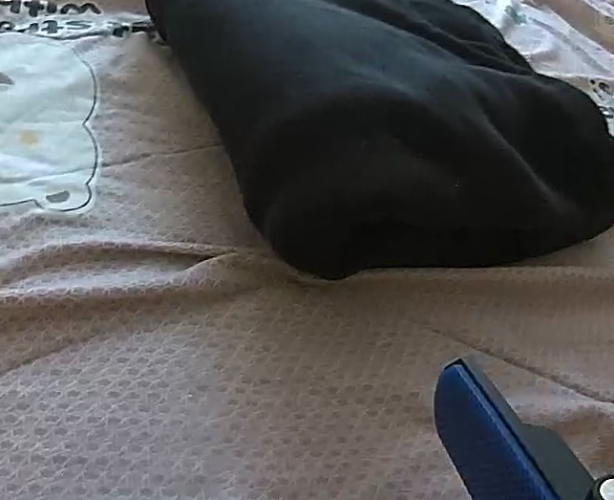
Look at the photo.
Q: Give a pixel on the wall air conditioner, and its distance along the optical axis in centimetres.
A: This image doesn't seem to have a wall air conditioner in it.
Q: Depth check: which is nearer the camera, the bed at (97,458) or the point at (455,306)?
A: The bed at (97,458)
